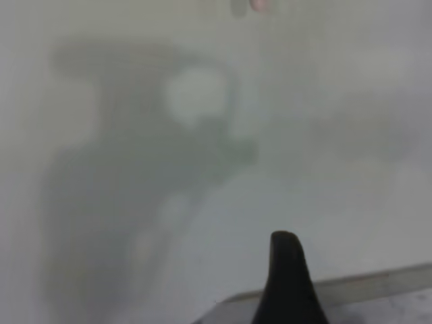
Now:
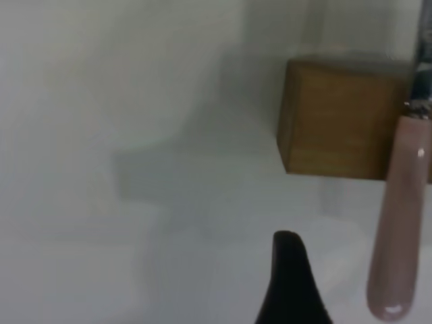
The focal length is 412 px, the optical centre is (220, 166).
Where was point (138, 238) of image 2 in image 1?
[141, 52]
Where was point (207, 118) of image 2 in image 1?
out of view
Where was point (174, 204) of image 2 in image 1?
[160, 28]
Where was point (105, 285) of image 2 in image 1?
[123, 86]
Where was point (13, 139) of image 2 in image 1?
out of view
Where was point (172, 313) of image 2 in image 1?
[164, 103]
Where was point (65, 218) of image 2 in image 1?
[99, 41]
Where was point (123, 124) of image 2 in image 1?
out of view
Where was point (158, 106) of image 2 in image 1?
out of view
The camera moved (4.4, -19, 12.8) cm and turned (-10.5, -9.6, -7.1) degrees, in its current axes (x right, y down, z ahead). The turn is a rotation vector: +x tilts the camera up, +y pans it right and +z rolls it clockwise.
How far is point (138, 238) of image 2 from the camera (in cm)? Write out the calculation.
In image 1: (141, 52)
Lens distortion: small
Corrected for the turn = (141, 52) rotated by (10.5, 9.6, 7.1) degrees = (228, -37)
Shift in y = -37 - 238 = -275 px
Pixels from centre = -37 - 166 = -203 px
Depth = (focal length * move down - pixels from centre * move ahead) / shift = (412 * (-19) - (-203) * 12.8) / (-275) = (-7828 - (-2598.4)) / (-275) = -5229.6 / (-275) = 19.0 cm
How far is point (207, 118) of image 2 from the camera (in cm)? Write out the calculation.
In image 1: out of view, so can't triangulate
Depth: about 16.9 cm
